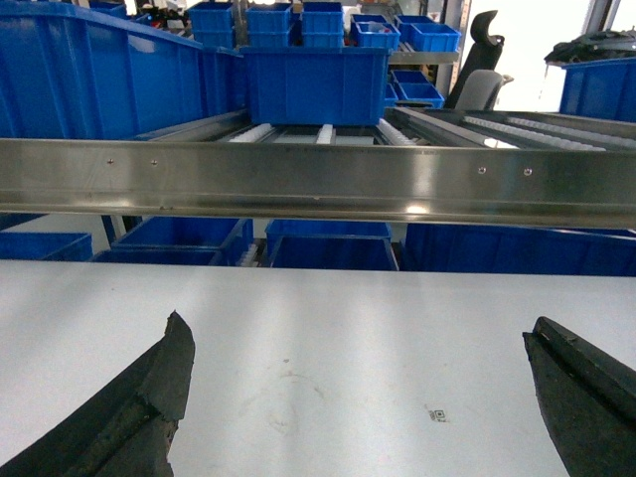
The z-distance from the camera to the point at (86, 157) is 50 centimeters.
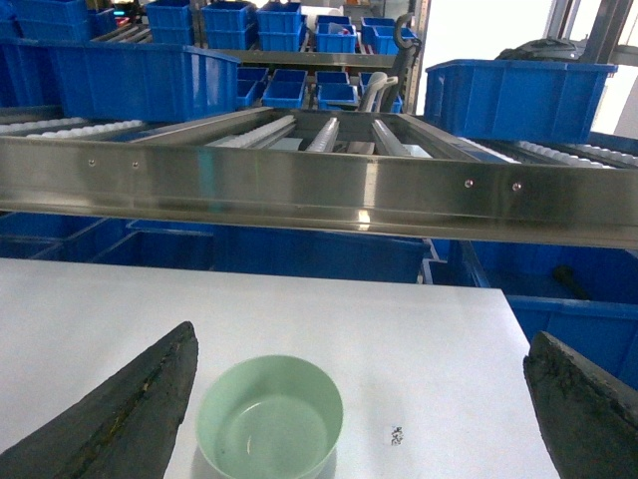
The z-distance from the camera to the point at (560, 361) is 9 centimeters.
